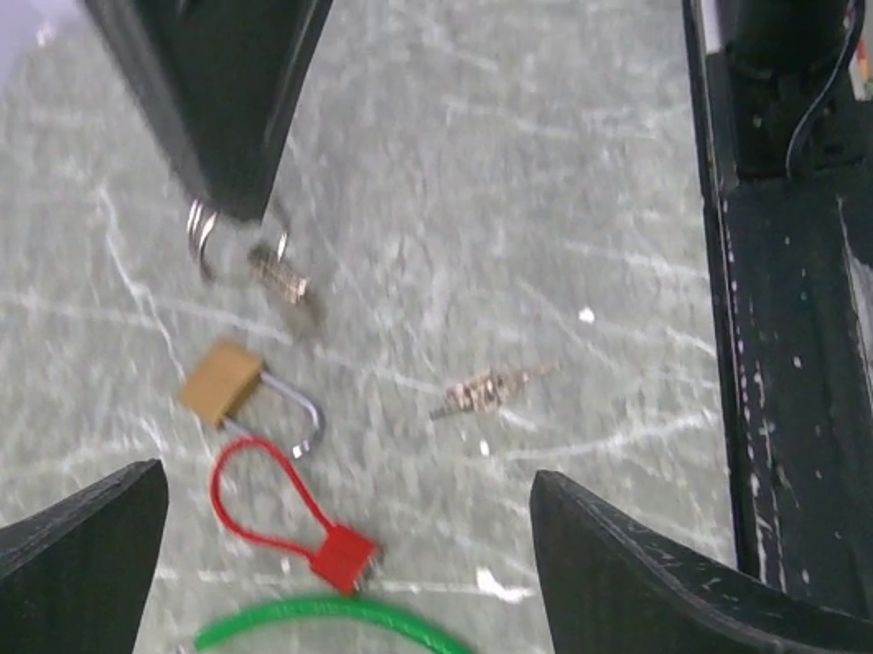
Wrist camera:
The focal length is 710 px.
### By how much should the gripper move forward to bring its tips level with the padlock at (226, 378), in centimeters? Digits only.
25

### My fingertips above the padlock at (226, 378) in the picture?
no

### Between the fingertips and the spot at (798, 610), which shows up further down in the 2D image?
the spot at (798, 610)

